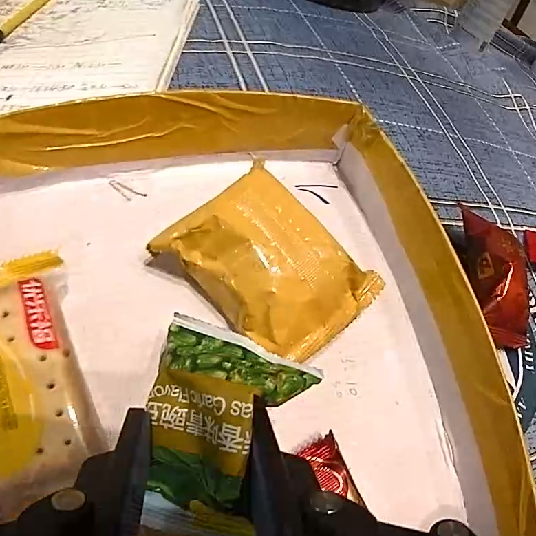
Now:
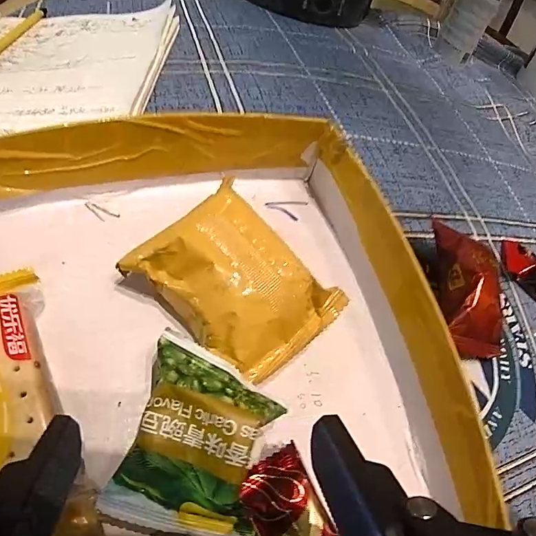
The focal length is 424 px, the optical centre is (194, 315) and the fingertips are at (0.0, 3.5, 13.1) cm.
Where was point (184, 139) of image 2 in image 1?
[214, 116]
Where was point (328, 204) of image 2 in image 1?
[359, 188]
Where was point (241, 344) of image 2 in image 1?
[279, 326]
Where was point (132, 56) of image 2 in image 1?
[152, 34]
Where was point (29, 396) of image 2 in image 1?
[57, 388]
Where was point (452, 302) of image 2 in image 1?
[482, 290]
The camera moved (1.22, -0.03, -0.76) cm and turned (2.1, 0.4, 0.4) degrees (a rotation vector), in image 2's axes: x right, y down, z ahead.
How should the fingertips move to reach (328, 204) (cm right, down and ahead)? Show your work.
Same point in image 1: (359, 188)
Lens distortion: too large to triangulate
Estimated depth ≈ 20.9 cm
Right of the camera ≈ 7.0 cm
Down from the camera ≈ -5.8 cm
Offset = (right, down, depth) − fingertips = (7.0, -5.8, 20.9) − (0.0, 3.5, 13.1) = (7.0, -9.3, 7.8) cm
Between the fingers? no
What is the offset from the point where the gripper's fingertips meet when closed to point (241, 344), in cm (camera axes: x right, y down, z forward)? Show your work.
Same point in image 1: (279, 326)
Lens distortion: small
Without the rotation = (279, 326) rotated by (-2.1, -0.4, -0.4) degrees = (276, 341)
Parallax in x = 276 − 241 = 35 px
Pixels from centre = 276 − 194 = 82 px
Depth = (focal length × move right − pixels from centre × move ahead) / parallax = (424 × 1.22 − 82 × (-0.76)) / 35 = (517.28 − (-62.32)) / 35 = 579.6 / 35 = 16.6 cm
Right of the camera = (x − centre x) × depth / focal length = (241 − 194) × 16.6 / 424 = 1.8 cm
Down from the camera = (y − centre y) × depth / focal length = (344 − 315) × 16.6 / 424 = 1.1 cm
Offset = (right, down, depth) − fingertips = (1.8, 1.1, 16.6) − (0.0, 3.5, 13.1) = (1.8, -2.4, 3.5) cm
Between the fingers? no
